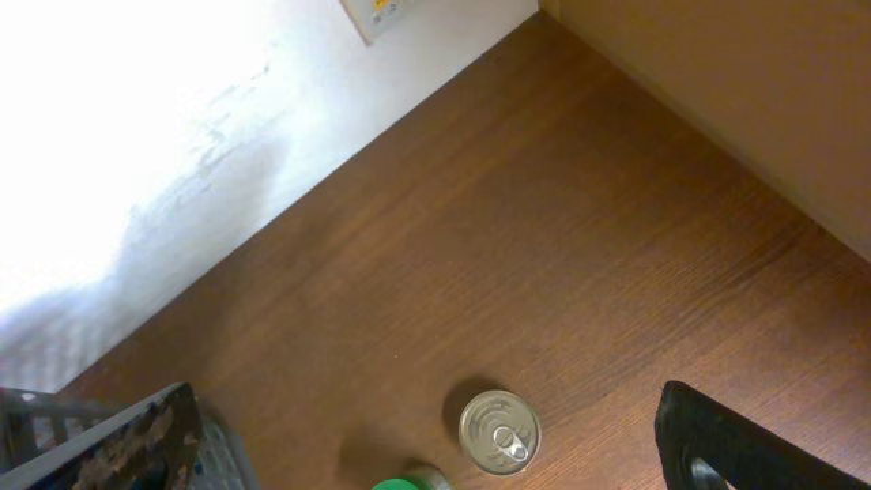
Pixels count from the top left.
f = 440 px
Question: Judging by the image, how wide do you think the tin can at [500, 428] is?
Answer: approximately 7.4 cm

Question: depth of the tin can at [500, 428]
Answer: approximately 41.2 cm

